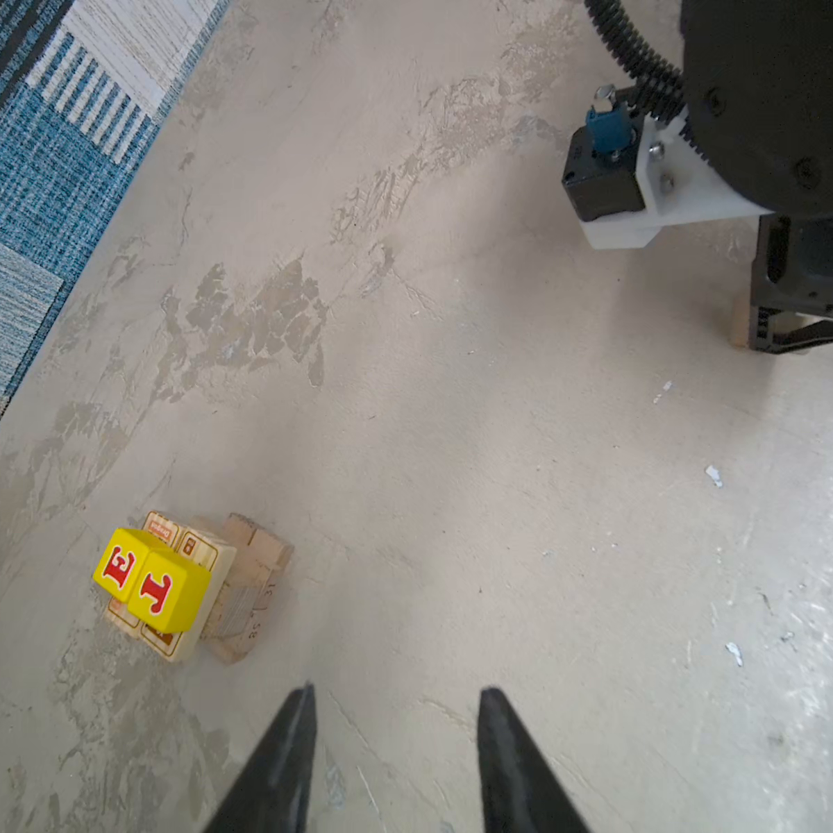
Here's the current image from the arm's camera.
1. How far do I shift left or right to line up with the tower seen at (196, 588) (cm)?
10.3 to the left
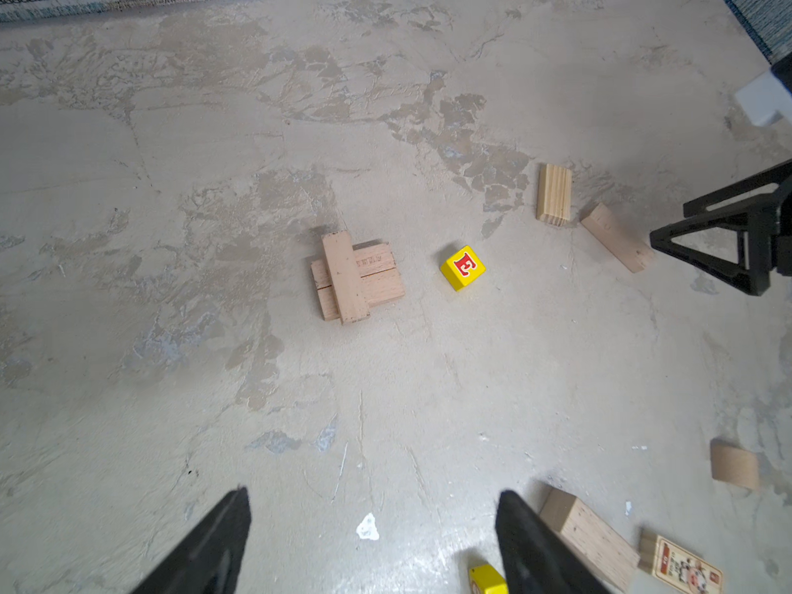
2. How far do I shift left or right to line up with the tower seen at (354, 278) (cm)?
1.3 to the left
